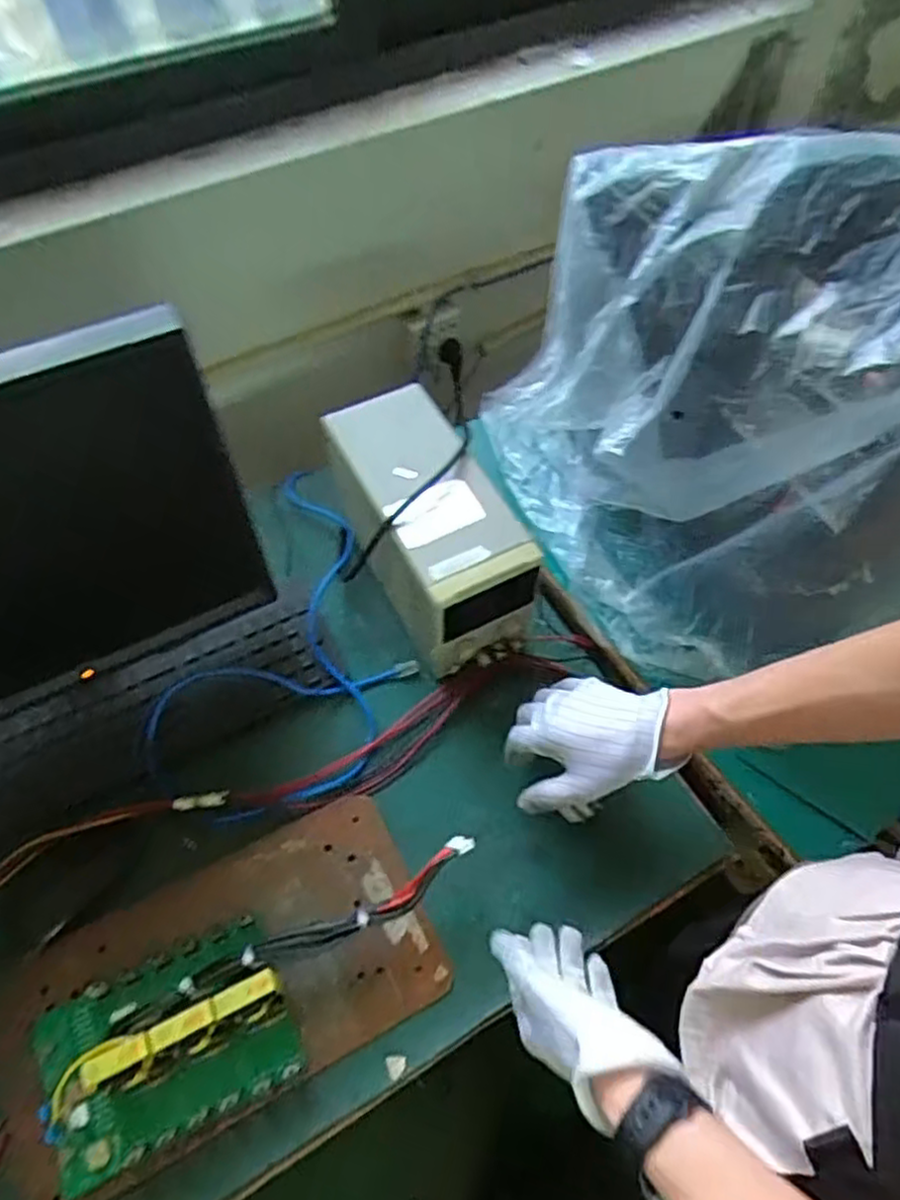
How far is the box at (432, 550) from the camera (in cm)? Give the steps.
Edge pixels: (363, 401), (498, 644)
Actual span ≈ 28.0 cm
Span in the image = √((498 − 363)² + (644 − 401)²) = 278 px
Focal length ≈ 710 px
Depth = focal length × actual span ÷ span in the image = 710 × 28.0 ÷ 278 = 71.5 cm
